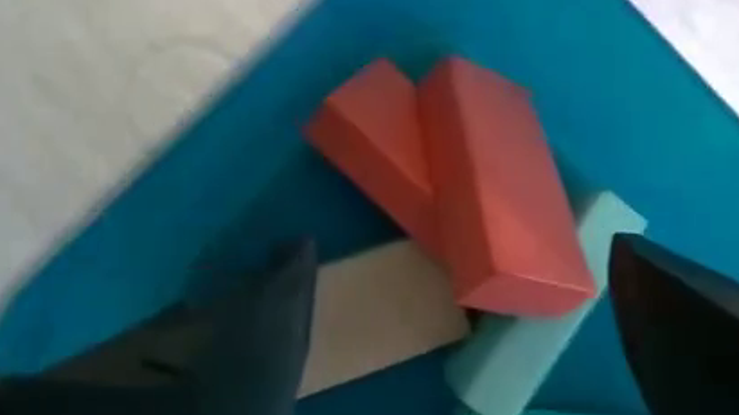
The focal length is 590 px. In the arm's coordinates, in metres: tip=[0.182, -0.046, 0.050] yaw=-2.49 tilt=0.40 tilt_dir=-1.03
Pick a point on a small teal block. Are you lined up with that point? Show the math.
Small teal block: at (498, 367)
Spot straight below the gripper: (438, 233)
Gap right in the image ≈ 0.011 m
Gap up in the image ≈ -0.027 m
Image right, in the arm's axes = (cos(yaw), sin(yaw)) = (cos(-2.49), sin(-2.49)) = (-0.795, -0.606)
Image up, in the arm's axes = (-sin(yaw), cos(yaw)) = (0.606, -0.795)
Move = gap right × image right + gap up × image up = 0.011 × (-0.795, -0.606) + (-0.027) × (0.606, -0.795) = (-0.025, 0.015) m
New position = tip + move = (0.182, -0.046) + (-0.025, 0.015) = (0.157, -0.031) m
Distance to move = √((-0.025)² + 0.015²) = 0.029 m
Lined up (within 0.02 m)? 0.029 ≥ 0.02, so no
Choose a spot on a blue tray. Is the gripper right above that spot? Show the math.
Blue tray: at (730, 212)
Spot straight below the gripper: (438, 233)
Gap right in the image ≈ 0.060 m
Gap up in the image ≈ 0.008 m
Image right, in the arm's axes = (cos(yaw), sin(yaw)) = (cos(-2.49), sin(-2.49)) = (-0.795, -0.606)
Image up, in the arm's axes = (-sin(yaw), cos(yaw)) = (0.606, -0.795)
Move = gap right × image right + gap up × image up = 0.060 × (-0.795, -0.606) + 0.008 × (0.606, -0.795) = (-0.043, -0.043) m
New position = tip + move = (0.182, -0.046) + (-0.043, -0.043) = (0.139, -0.089) m
Distance to move = √((-0.043)² + (-0.043)²) = 0.061 m
Lined up (within 0.02 m)? 0.061 ≥ 0.02, so no
